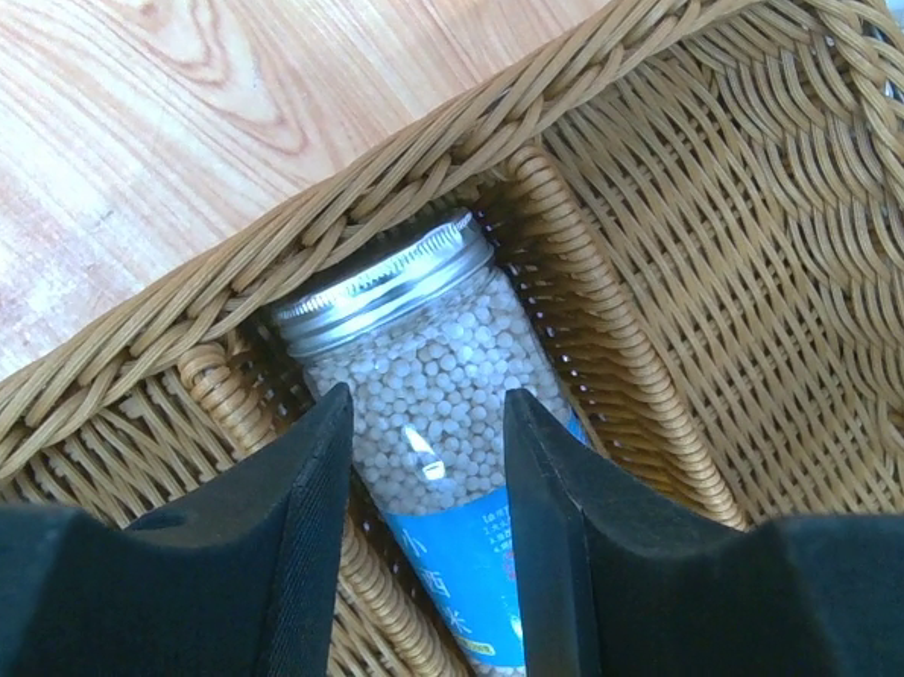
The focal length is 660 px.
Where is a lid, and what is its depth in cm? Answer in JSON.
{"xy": [394, 278], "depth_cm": 14.4}
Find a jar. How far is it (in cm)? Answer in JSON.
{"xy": [407, 328], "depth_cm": 14.8}
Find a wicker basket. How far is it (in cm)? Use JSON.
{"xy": [704, 169], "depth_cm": 21.8}
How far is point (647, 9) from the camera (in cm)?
14.9
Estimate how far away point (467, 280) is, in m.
0.15
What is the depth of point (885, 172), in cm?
18.0
